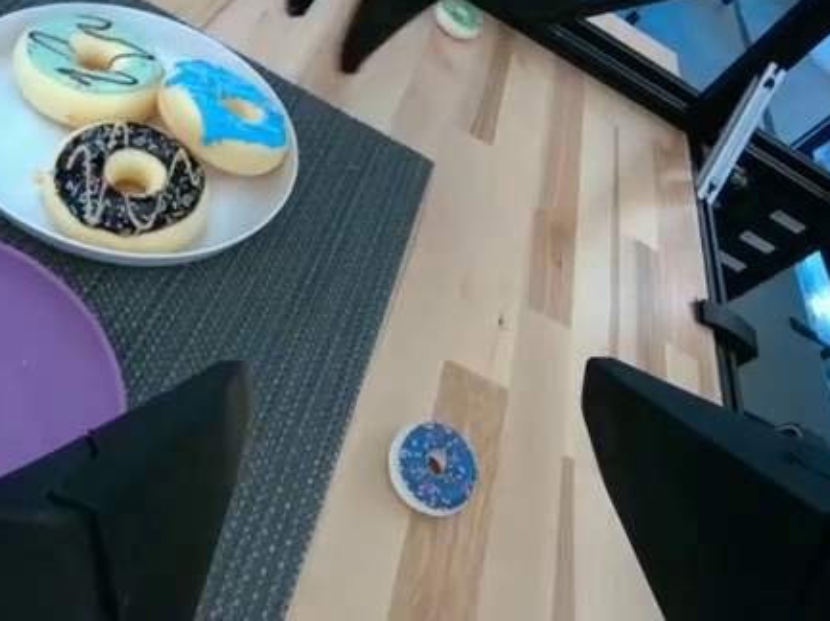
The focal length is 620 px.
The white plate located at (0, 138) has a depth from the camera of 13.0 inches.
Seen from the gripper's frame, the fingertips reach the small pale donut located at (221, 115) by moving 3.6 inches to the left, 0.9 inches up and 10.4 inches forward.
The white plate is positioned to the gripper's left.
